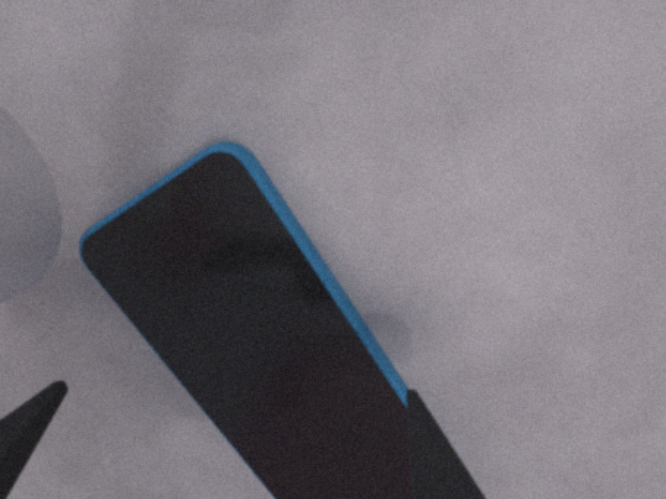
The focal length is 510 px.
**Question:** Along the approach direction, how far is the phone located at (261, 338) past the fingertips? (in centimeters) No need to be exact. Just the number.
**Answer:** 4

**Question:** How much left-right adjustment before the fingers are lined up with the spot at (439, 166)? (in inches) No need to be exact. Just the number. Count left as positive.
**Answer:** -2

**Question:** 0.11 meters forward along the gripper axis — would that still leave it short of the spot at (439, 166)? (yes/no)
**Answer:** No

